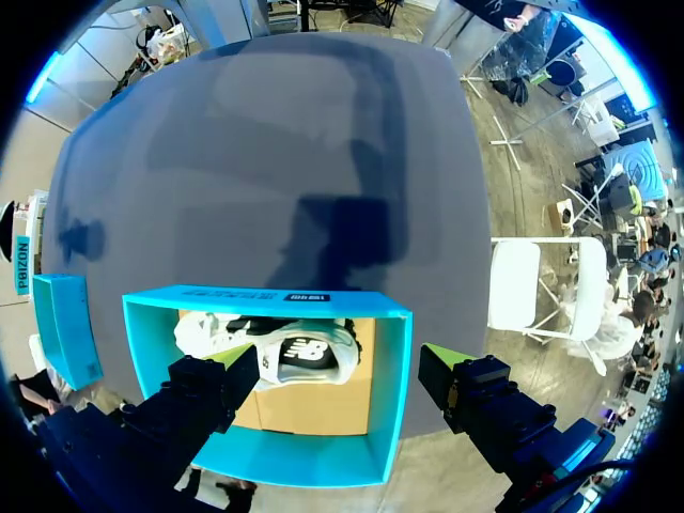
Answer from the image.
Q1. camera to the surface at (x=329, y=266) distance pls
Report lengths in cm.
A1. 35.5

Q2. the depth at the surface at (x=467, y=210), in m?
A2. 0.373

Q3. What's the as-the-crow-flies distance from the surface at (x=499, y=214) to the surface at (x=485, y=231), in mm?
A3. 1146

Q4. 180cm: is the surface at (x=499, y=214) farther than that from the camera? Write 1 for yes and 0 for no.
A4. 0

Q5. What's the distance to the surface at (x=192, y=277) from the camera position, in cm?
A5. 33.9

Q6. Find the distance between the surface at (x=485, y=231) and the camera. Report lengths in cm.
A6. 37.6

